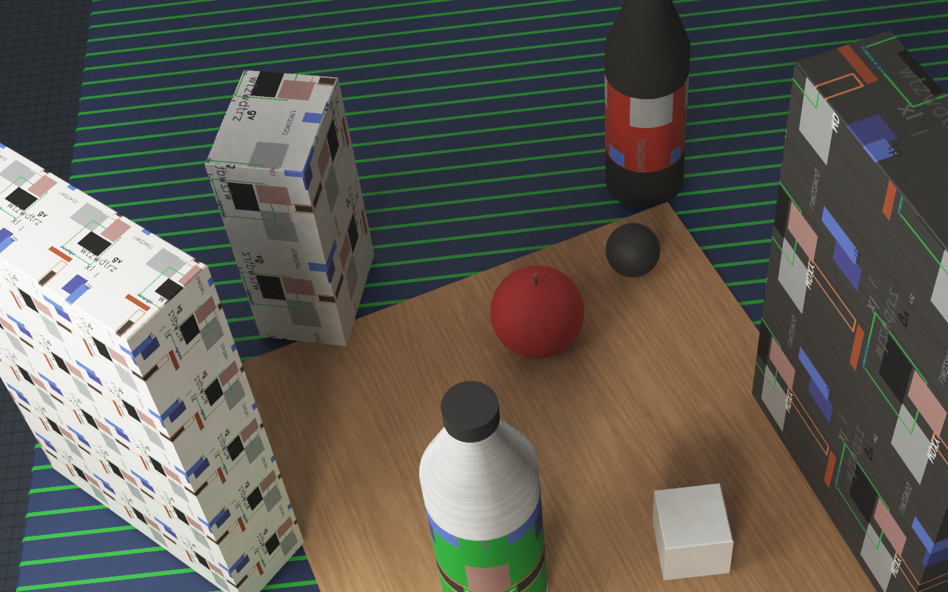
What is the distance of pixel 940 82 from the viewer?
1.162m

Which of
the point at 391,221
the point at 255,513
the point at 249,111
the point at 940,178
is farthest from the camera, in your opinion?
the point at 391,221

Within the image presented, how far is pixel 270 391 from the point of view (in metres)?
1.020

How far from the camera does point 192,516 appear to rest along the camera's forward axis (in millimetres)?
843

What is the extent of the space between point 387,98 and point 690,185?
26.6cm

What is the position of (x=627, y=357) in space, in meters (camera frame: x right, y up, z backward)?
(0.108, -0.044, -1.015)

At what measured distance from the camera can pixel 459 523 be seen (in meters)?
0.781

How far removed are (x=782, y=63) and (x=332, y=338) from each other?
1.470 feet

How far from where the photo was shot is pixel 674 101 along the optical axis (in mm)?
1023

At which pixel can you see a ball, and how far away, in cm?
(632, 249), 102.9 cm

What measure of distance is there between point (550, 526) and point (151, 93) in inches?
21.31

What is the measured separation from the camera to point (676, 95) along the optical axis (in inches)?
40.13

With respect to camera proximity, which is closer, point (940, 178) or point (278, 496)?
point (940, 178)

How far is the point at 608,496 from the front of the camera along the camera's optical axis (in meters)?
0.947

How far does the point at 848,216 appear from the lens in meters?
0.750

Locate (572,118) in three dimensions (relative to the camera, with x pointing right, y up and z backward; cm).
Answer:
(8.0, 14.4, -116.8)

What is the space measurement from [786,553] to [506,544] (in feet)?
0.696

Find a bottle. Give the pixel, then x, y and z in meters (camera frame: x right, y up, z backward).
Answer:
(483, 498), at (0.005, -0.108, -0.769)

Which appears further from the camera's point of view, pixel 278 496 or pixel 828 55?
pixel 278 496
